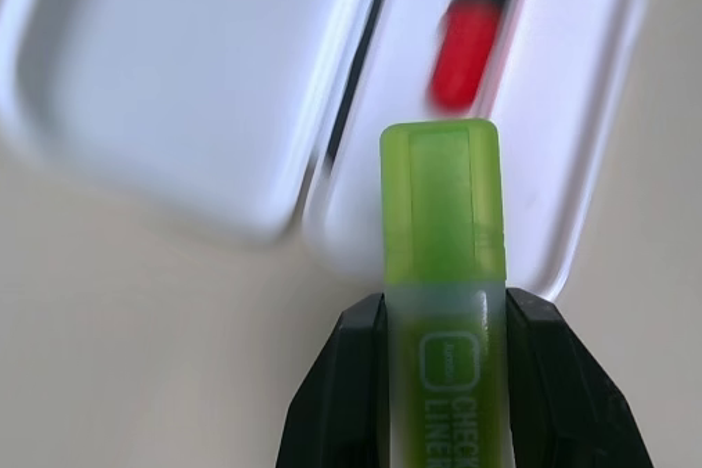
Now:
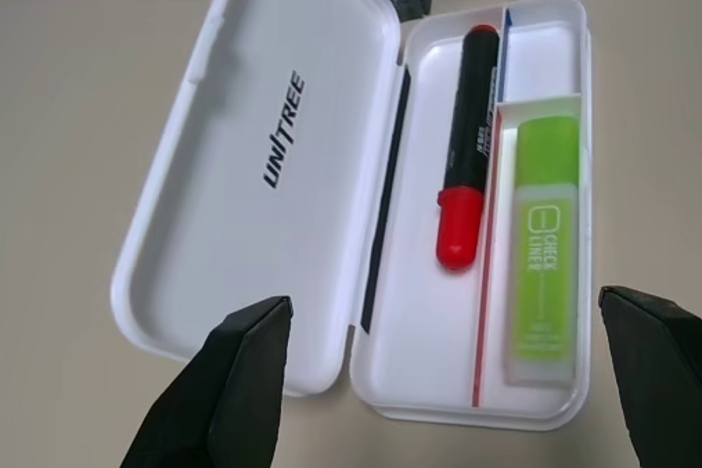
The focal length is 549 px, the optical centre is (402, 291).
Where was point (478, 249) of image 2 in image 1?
[479, 92]
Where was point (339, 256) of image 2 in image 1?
[309, 62]
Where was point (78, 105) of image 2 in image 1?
out of view
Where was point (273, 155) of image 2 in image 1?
out of view
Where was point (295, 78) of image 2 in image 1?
out of view
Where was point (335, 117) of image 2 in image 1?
out of view
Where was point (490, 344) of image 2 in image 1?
hidden
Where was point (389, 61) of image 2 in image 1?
out of view
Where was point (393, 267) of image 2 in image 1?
[373, 91]
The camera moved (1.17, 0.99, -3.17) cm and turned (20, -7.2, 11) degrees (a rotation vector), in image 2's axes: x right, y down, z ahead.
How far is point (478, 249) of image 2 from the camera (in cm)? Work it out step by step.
In image 1: (479, 92)
Lens distortion: small
Without the rotation = (479, 92) rotated by (-20, 7.2, -11) degrees = (524, 272)
Shift in x = 524 - 478 = 46 px
Pixels from centre = 524 - 402 = 122 px
Depth = (focal length * move right - pixels from centre * move ahead) / shift = (549 * 1.17 - 122 * (-3.17)) / 46 = (642.33 - (-386.74)) / 46 = 1029.07 / 46 = 22.4 cm
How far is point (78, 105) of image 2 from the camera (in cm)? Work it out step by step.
In image 1: out of view, so can't triangulate
Depth by eye ≈ 35.6 cm
